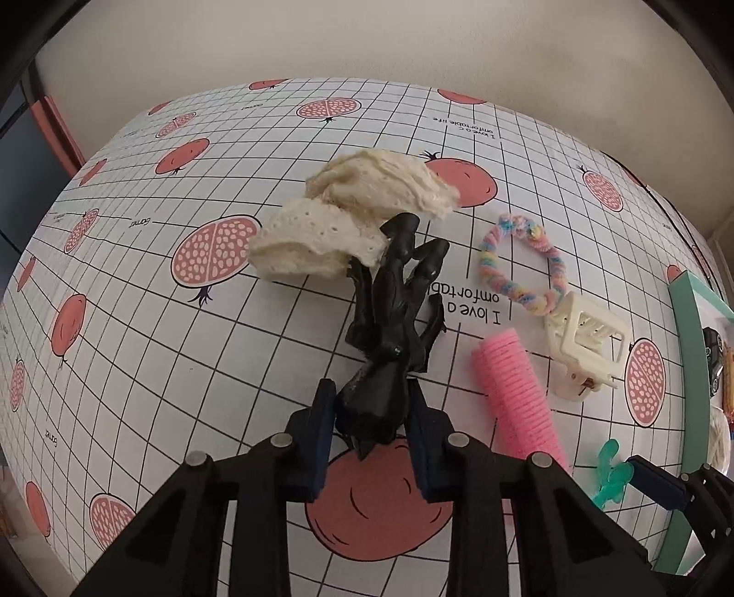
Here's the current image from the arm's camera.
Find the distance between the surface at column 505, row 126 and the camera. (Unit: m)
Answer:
Around 0.246 m
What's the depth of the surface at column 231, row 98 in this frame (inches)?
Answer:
Around 11.8 in
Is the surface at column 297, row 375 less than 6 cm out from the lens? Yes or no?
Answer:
No
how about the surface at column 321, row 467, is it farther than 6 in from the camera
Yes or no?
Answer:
No
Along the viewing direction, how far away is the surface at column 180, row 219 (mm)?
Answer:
Around 185 mm
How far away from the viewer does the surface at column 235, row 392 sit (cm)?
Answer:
Around 13.1 cm
